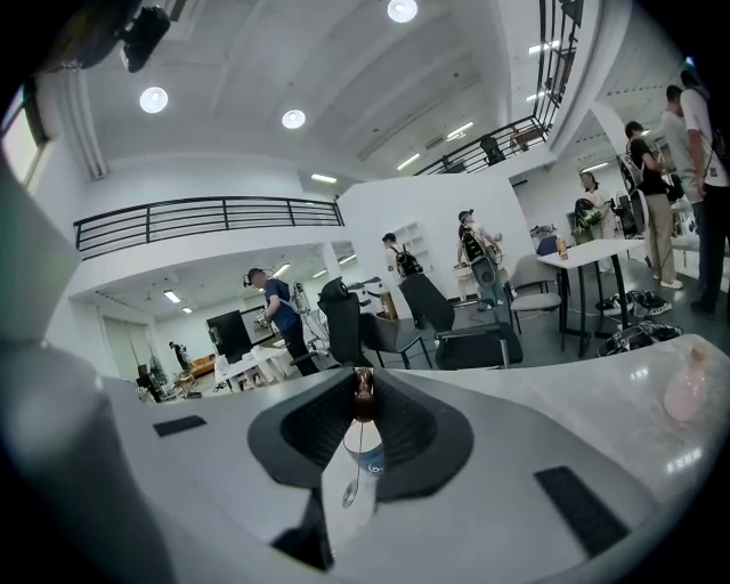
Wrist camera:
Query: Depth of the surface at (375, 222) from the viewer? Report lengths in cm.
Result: 389.8
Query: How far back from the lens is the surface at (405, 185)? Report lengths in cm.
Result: 323.6
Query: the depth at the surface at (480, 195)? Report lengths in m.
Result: 2.452
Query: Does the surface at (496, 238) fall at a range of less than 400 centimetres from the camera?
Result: Yes
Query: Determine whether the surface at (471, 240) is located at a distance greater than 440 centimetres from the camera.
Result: No
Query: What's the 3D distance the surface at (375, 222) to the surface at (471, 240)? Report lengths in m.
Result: 2.252
